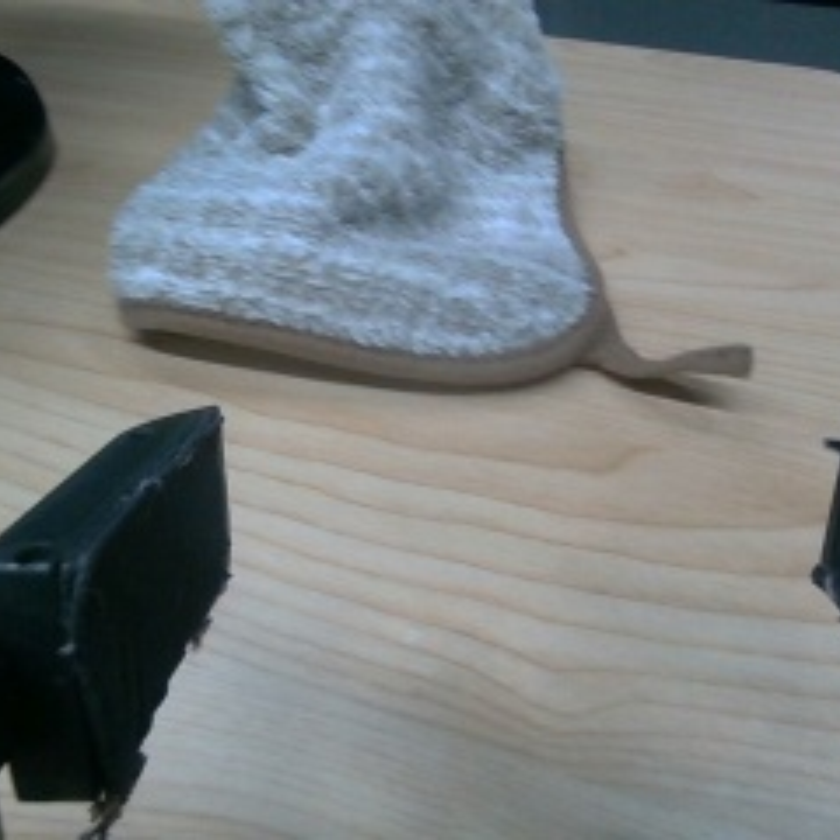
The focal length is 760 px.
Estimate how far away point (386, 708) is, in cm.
13.6
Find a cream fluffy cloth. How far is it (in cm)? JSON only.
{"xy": [344, 236], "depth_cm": 19.4}
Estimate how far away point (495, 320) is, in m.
0.194
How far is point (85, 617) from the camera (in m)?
0.064
